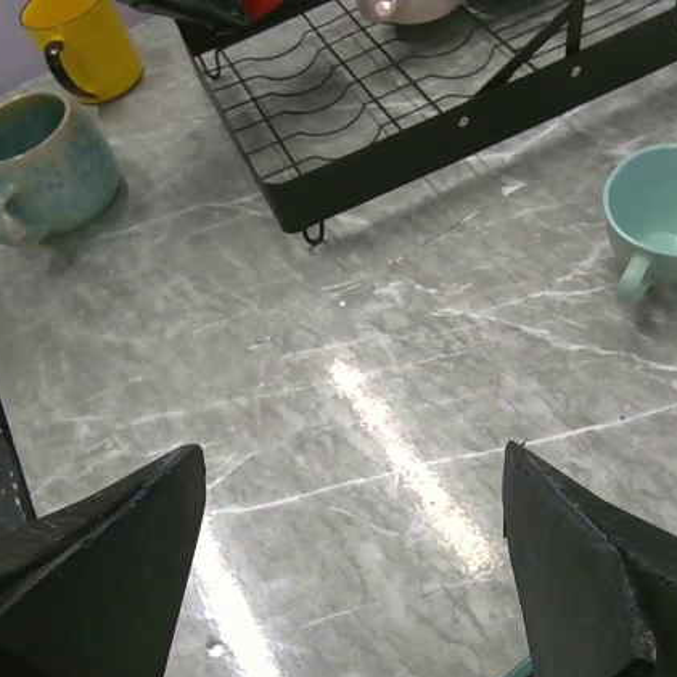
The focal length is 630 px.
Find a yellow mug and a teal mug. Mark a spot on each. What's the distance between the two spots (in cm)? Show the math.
Yellow mug: pixel (82, 39), depth ≈ 59.8 cm
Teal mug: pixel (44, 161), depth ≈ 49.3 cm
Difference in the image plane ≈ 15.6 cm
Depth difference = 59.8 − 49.3 = 10.5 cm
Straight-line distance = √(difference in the image plane² + depth difference²) = √(15.6² + 10.5²) = 18.8 cm
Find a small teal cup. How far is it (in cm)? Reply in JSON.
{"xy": [676, 200], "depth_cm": 42.0}
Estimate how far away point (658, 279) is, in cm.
39.1
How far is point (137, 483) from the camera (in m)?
0.115
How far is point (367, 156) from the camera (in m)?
0.446
